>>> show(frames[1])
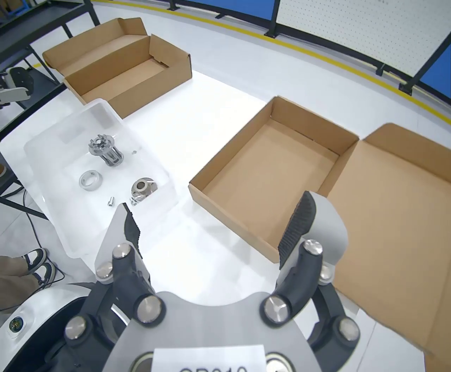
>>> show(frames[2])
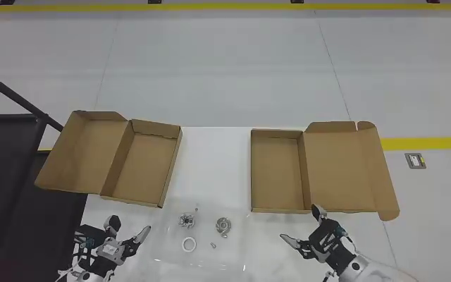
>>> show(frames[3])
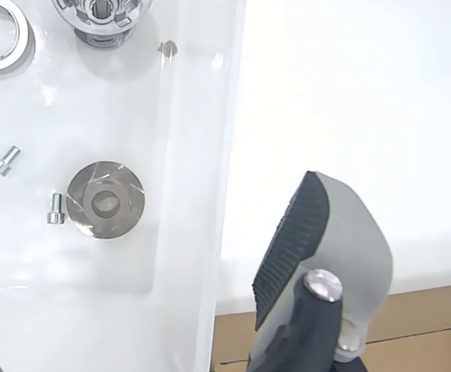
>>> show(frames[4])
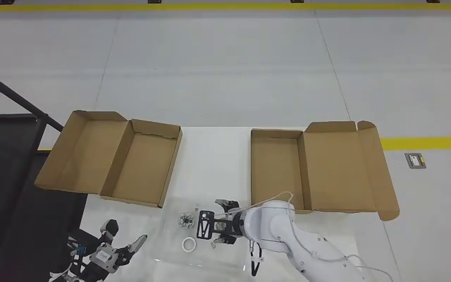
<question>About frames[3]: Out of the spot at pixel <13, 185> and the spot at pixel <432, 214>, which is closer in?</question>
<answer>the spot at pixel <13, 185></answer>
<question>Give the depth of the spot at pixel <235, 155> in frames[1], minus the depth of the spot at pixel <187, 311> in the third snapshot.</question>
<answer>212 millimetres</answer>
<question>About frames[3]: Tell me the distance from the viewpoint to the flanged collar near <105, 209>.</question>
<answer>229 millimetres</answer>
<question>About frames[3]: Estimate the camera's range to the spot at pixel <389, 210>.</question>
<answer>311 millimetres</answer>
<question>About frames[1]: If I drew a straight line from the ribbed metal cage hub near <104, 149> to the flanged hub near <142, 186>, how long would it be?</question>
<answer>114 millimetres</answer>
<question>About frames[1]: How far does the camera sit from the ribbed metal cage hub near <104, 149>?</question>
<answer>355 millimetres</answer>
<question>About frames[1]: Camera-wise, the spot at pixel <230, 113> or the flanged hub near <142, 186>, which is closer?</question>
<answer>the flanged hub near <142, 186></answer>
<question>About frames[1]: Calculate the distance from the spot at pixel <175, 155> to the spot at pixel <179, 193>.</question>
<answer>99 millimetres</answer>
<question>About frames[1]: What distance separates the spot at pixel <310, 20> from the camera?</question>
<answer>1341 millimetres</answer>
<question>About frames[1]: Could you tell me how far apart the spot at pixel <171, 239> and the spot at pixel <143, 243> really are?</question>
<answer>54 millimetres</answer>
